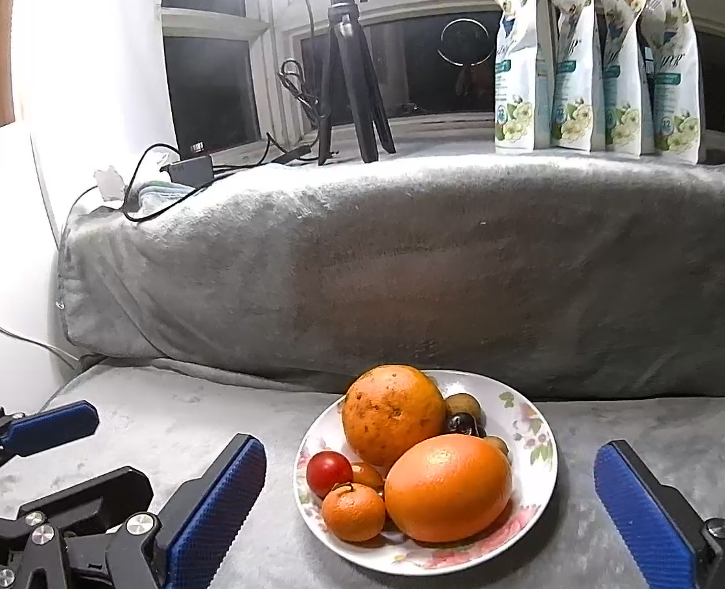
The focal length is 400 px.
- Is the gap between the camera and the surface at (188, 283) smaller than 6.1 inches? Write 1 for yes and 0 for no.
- 0
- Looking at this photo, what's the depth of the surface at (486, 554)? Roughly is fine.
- Around 7 inches.
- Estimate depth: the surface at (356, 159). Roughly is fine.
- It's roughly 16 inches from the lens.
